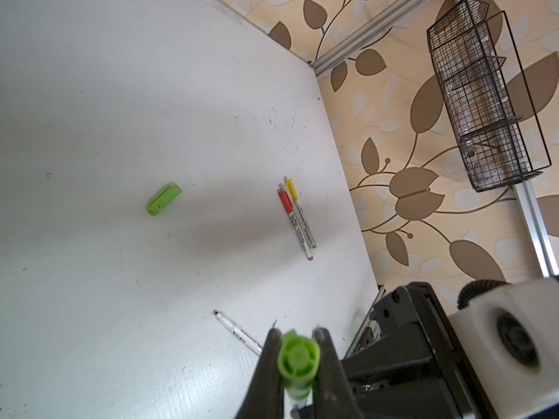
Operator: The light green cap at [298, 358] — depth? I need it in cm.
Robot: 6.7 cm.
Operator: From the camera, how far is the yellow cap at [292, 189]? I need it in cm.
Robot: 45.8 cm.
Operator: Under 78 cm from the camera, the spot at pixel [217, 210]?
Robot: Yes.
